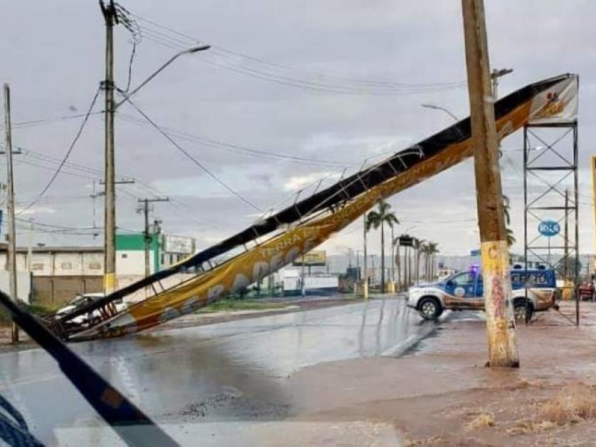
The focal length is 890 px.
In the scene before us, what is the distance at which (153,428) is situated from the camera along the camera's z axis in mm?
3346

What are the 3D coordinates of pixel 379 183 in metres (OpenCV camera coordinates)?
(2.01, -0.99, 21.92)

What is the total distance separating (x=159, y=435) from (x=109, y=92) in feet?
79.4

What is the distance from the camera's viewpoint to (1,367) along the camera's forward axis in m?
5.29

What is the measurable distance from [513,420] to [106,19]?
70.8ft

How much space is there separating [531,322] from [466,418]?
2171 centimetres

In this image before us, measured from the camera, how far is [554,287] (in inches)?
1245

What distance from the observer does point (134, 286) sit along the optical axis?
69.9 ft

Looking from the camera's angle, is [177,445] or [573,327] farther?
[573,327]

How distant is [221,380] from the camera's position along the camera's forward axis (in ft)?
46.5

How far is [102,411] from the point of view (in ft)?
10.1

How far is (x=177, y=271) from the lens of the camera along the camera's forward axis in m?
21.0

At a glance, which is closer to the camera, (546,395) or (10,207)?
(546,395)

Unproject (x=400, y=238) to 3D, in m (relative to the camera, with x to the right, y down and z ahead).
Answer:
(7.87, 1.16, 68.34)

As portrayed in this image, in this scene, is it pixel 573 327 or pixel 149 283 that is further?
pixel 573 327

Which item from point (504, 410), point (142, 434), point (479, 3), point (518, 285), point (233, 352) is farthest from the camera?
point (518, 285)

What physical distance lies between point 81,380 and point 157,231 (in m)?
76.4

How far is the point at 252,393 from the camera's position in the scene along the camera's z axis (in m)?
12.4

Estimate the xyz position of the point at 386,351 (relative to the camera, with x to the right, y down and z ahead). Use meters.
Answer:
(1.89, 2.75, 19.05)

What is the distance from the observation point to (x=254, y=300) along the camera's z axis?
64.9 m

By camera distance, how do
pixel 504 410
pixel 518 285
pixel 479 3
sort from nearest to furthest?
pixel 504 410 → pixel 479 3 → pixel 518 285

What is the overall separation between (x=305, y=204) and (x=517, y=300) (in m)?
12.0

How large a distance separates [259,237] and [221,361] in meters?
4.84
